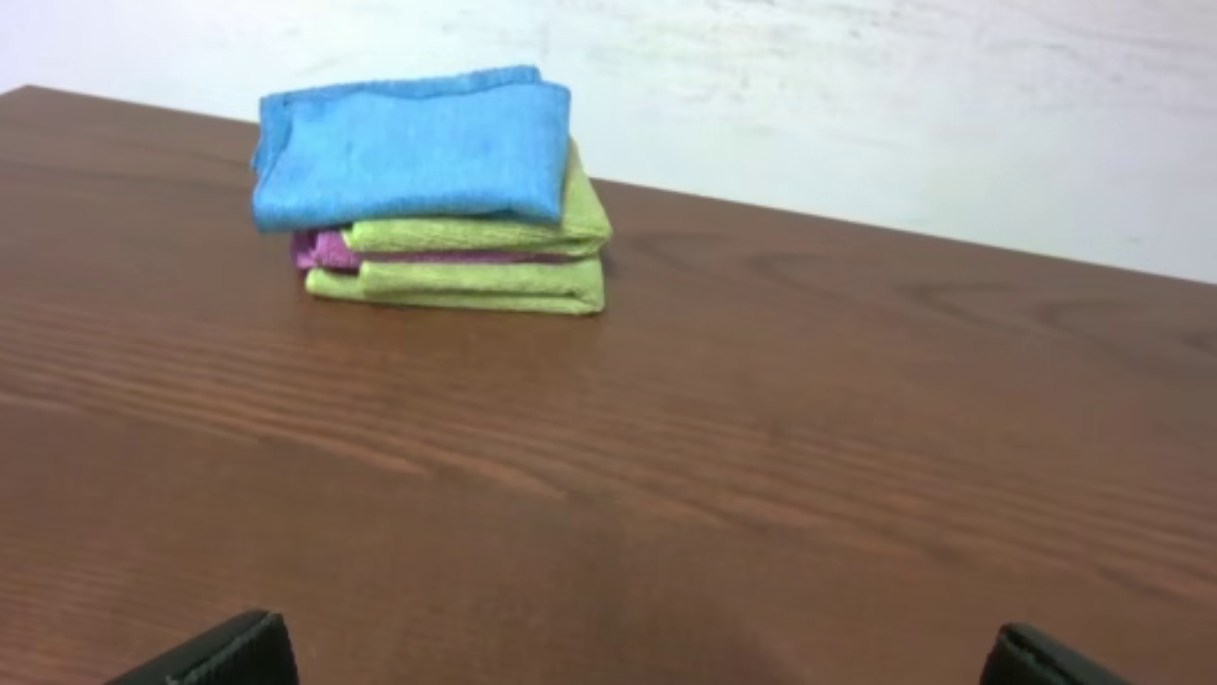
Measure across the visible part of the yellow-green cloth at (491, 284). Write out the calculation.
Actual size ≈ 16.3 cm
Endpoints: (307, 284), (602, 284)
Apparent size = 602 − 307 = 295 px
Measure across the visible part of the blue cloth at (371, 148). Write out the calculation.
Actual size ≈ 17.1 cm
Endpoints: (256, 153), (567, 142)
Apparent size = √((567 − 256)² + (153 − 142)²) = 311 px
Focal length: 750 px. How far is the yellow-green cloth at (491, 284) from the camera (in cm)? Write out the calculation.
Distance = focal length × actual size / apparent size = 750 × 16.3 / 295 = 41.4 cm
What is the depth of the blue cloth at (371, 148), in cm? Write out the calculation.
Distance = focal length × actual size / apparent size = 750 × 17.1 / 311 = 41.2 cm
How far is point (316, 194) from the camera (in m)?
0.38
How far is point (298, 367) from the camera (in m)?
0.38
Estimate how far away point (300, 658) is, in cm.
25.6
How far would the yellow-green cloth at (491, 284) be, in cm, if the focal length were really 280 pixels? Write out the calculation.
Distance = focal length × actual size / apparent size = 280 × 16.3 / 295 = 15.5 cm
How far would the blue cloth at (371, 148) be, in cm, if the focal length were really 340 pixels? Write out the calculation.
Distance = focal length × actual size / apparent size = 340 × 17.1 / 311 = 18.7 cm
